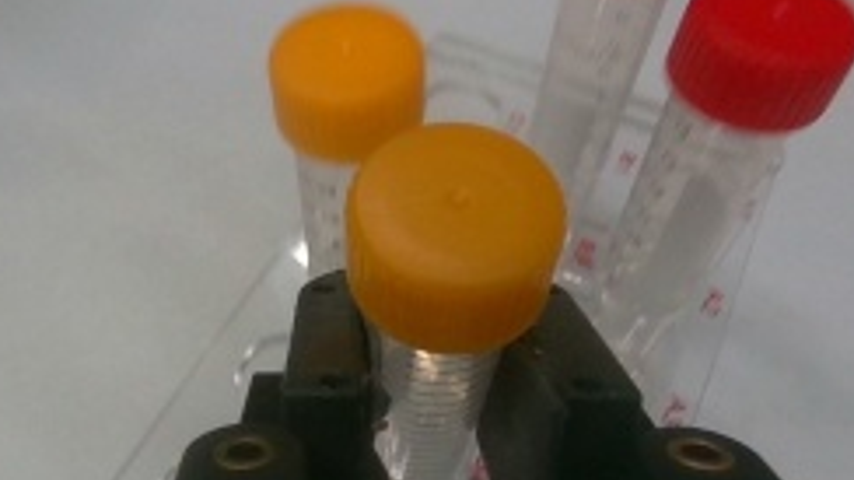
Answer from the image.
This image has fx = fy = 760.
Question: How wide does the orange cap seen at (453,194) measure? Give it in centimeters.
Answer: Best guess: 1.6 cm.

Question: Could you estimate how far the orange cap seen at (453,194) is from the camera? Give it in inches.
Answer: Roughly 2.3 in from the viewpoint.

